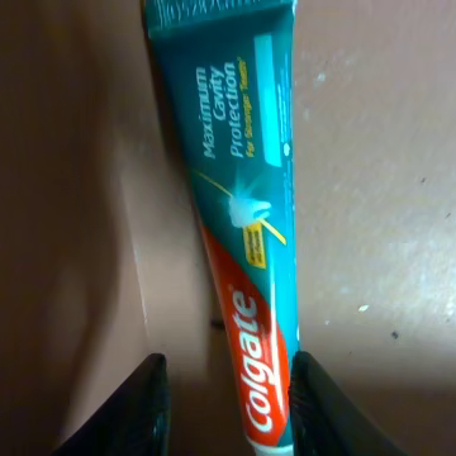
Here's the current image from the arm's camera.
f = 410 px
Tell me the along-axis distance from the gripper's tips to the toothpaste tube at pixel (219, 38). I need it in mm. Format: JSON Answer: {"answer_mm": 30}
